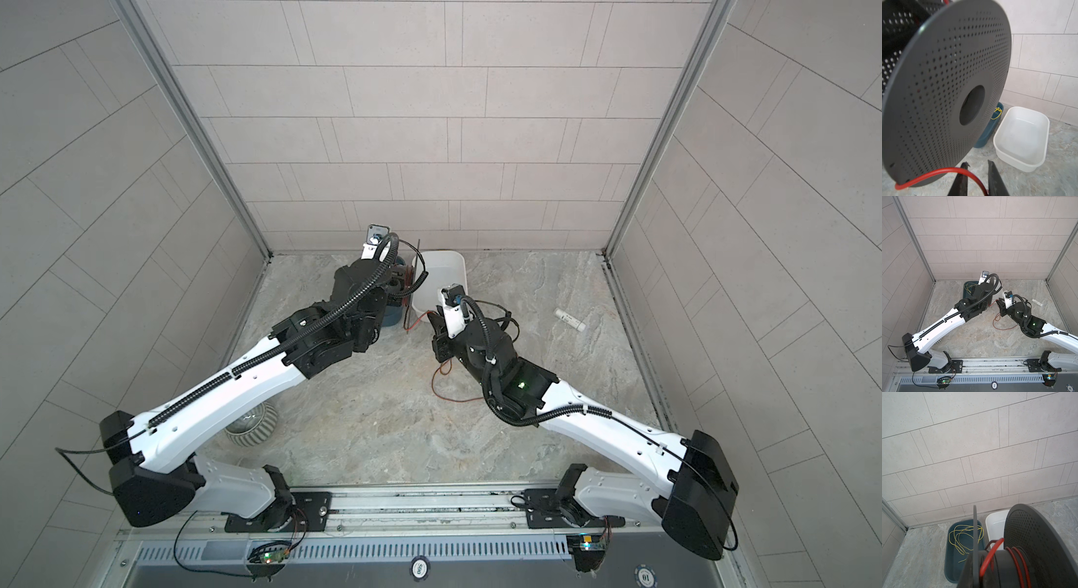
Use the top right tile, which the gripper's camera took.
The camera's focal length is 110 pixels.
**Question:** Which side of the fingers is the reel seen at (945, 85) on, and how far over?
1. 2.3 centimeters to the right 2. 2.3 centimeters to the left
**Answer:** 2.

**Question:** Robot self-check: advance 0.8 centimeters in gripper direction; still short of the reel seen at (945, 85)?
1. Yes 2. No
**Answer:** 1.

